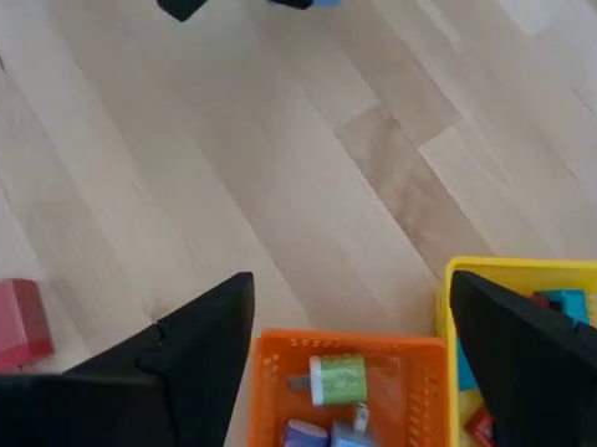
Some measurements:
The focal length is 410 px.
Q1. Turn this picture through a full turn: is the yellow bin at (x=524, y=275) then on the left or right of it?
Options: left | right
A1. right

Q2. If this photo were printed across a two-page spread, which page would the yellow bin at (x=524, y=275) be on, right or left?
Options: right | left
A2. right

